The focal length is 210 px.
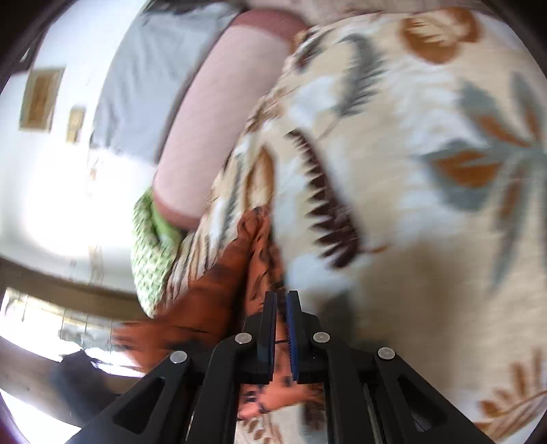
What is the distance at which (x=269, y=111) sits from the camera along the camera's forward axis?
0.378 metres

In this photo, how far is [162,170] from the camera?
2.088 ft

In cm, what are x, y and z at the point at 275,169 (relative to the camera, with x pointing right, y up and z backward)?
(-0.2, 11.2, -32.0)

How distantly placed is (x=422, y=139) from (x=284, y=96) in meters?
0.293

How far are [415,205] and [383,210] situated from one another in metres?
0.029

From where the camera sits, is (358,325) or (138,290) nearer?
(358,325)

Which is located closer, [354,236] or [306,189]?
[354,236]

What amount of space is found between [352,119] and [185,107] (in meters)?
0.564

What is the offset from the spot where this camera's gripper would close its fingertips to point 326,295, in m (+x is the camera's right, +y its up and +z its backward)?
(0.043, -0.013, -0.051)

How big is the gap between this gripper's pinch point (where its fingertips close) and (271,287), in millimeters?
100

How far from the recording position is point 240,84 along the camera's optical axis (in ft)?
1.472

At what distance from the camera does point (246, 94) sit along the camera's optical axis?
466mm

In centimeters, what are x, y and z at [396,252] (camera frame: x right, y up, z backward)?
(8.6, -0.8, -13.5)

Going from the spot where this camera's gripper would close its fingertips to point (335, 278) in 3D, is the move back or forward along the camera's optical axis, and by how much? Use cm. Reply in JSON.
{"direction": "forward", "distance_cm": 4.7}

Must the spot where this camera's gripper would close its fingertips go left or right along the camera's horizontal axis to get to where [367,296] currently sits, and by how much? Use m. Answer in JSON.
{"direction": "right", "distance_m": 0.068}

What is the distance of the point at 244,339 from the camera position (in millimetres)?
76

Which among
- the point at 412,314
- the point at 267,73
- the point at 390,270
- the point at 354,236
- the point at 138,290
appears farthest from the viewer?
the point at 138,290

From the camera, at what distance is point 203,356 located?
0.071 metres

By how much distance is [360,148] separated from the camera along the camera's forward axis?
17.5 cm

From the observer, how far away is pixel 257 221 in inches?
11.83

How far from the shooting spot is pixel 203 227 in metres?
0.596

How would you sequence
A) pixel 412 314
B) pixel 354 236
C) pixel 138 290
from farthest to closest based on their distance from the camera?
pixel 138 290, pixel 354 236, pixel 412 314

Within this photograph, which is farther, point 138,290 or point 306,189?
point 138,290

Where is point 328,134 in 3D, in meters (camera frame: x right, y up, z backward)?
(0.059, 0.124, -0.217)

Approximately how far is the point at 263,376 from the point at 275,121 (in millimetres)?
386

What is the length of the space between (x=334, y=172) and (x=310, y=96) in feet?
0.522

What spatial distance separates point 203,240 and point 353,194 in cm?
48.0
